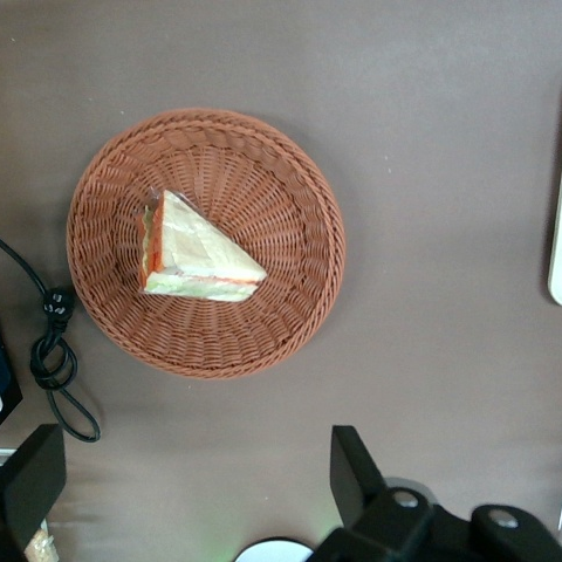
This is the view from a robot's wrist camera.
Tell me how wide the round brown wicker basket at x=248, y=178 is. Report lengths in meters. about 0.288 m
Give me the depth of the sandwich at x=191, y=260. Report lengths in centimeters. about 42.7 cm
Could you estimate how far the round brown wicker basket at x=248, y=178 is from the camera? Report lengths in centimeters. about 48.4 cm
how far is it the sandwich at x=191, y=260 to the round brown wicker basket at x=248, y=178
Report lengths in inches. about 4.8 in
